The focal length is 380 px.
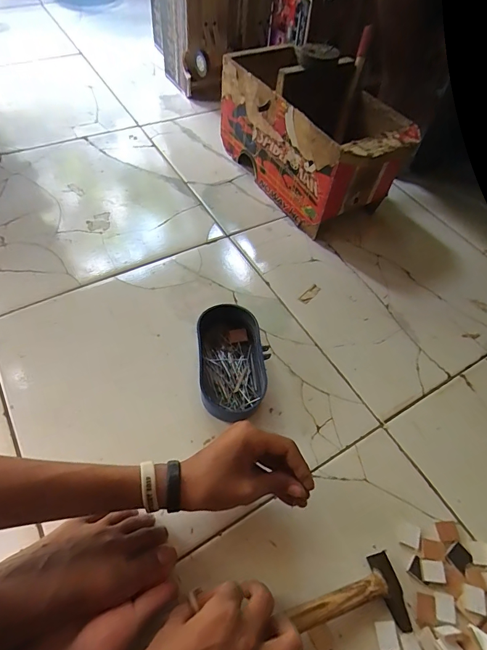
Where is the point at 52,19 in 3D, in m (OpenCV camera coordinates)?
(-0.574, -0.916, 1.148)

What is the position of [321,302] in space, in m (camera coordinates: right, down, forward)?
(0.123, -0.036, 0.605)

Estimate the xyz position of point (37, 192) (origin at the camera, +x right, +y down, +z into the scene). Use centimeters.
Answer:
(-37.2, -23.9, 69.3)

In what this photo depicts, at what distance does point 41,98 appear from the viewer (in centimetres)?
89.3

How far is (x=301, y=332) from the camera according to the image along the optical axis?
1.859ft

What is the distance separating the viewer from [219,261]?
2.075ft

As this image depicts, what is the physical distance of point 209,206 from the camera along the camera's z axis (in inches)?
28.48

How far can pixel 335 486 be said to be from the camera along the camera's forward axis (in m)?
0.447

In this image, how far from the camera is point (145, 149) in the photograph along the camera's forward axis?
798mm

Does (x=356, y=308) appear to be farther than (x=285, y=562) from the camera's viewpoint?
Yes

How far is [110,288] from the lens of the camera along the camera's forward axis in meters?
0.583

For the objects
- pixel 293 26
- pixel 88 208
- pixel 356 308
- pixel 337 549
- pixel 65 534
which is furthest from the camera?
pixel 293 26

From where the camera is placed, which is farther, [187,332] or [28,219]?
[28,219]

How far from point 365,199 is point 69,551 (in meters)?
0.656

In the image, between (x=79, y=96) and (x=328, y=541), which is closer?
(x=328, y=541)

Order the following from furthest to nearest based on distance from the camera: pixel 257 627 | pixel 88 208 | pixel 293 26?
pixel 293 26 → pixel 88 208 → pixel 257 627

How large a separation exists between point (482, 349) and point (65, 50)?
116.1 centimetres

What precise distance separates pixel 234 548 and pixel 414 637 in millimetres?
189

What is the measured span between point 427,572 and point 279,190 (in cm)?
60.7

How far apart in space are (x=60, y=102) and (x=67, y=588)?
0.981m

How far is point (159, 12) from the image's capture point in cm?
95.2

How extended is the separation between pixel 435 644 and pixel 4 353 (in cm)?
58.4

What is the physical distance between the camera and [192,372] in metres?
0.522
